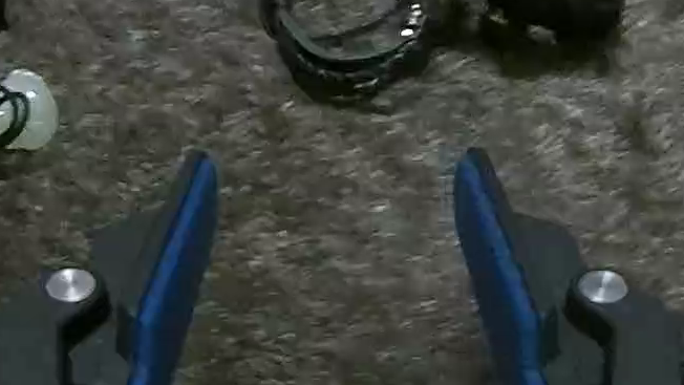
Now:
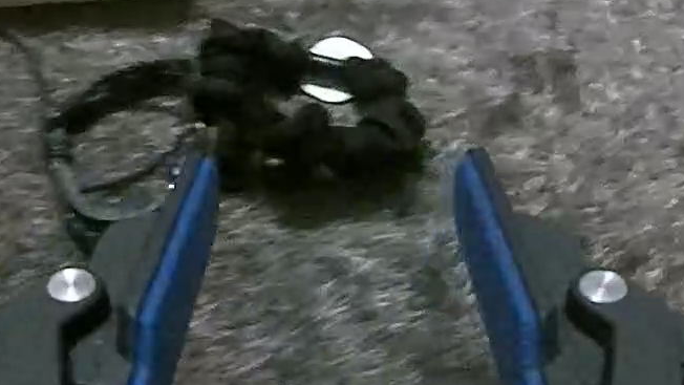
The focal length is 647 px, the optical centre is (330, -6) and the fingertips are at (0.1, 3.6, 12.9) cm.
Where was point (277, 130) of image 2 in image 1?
out of view
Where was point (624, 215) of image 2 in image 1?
out of view
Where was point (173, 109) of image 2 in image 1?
out of view
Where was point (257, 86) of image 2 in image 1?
out of view
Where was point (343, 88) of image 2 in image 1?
out of view
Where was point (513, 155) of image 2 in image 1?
out of view
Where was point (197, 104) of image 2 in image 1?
out of view
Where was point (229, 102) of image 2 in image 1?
out of view
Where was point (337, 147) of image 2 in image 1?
[557, 6]
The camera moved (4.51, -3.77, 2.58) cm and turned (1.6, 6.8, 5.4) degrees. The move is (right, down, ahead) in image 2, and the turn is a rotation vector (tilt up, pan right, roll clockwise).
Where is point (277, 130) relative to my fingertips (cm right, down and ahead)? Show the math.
Same point in image 1: out of view, so can't triangulate
Depth ≈ 17.2 cm
Right of the camera = (x - centre x) · depth / focal length = (277 - 330) · 17.2 / 647 = -1.4 cm
Down from the camera = (y - centre y) · depth / focal length = (130 - (-6)) · 17.2 / 647 = 3.6 cm
From the fingertips = (right, down, depth) - fingertips = (-1.4, 3.6, 17.2) - (0.1, 3.6, 12.9) = (-1.5, 0.0, 4.3) cm
Would closing now pinch that exact spot? no
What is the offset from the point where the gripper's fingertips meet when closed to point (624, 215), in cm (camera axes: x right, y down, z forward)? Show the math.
Same point in image 1: out of view, so can't triangulate
Depth ≈ 16.0 cm
Right of the camera ≈ 8.2 cm
Down from the camera ≈ 6.2 cm
From the fingertips = (right, down, depth) - fingertips = (8.2, 6.2, 16.0) - (0.1, 3.6, 12.9) = (8.1, 2.6, 3.1) cm
Would closing now pinch that exact spot? no
